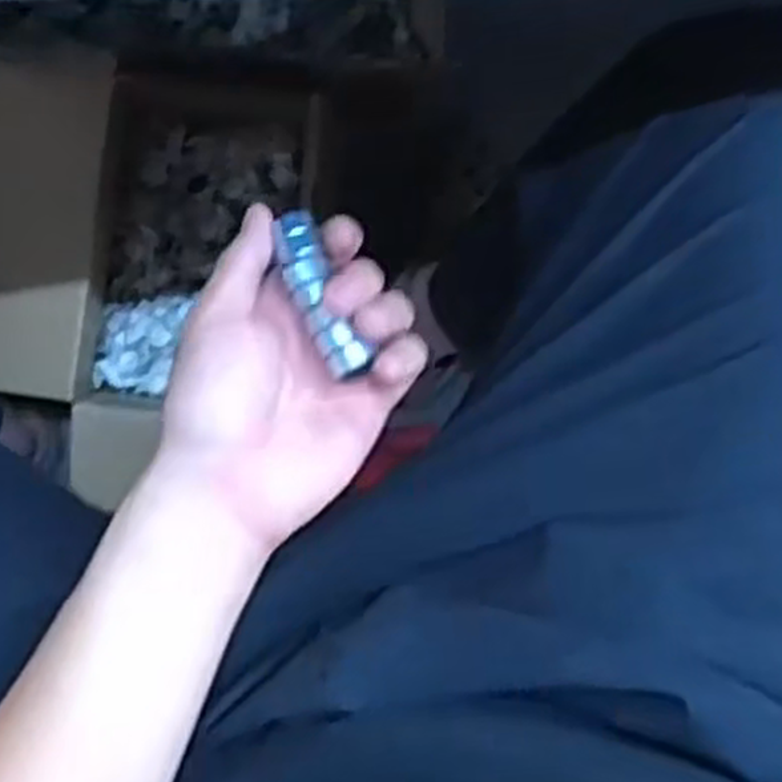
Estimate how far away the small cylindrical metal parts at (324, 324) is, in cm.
45.2
